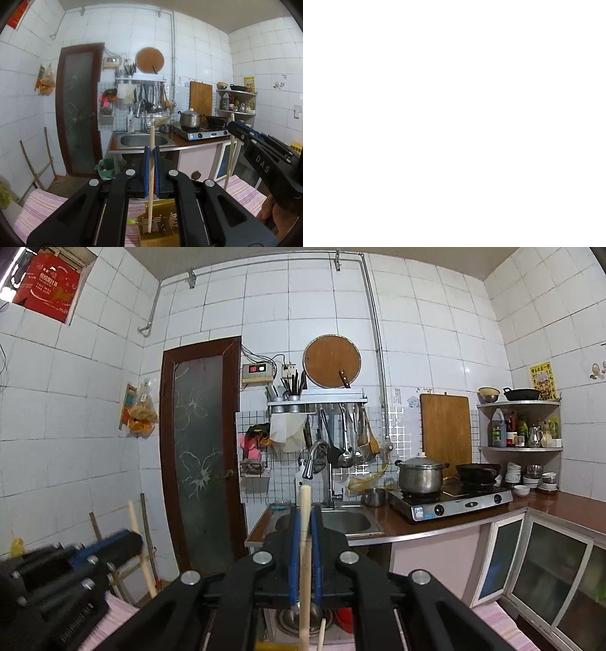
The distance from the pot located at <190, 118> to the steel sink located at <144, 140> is 20.7 in.
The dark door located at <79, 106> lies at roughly 49.4 in from the camera.
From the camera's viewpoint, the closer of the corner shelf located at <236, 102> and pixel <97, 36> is pixel <97, 36>.
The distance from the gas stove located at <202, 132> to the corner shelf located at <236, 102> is 41.7 in.
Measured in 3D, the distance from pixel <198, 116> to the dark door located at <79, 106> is 55.3 in.
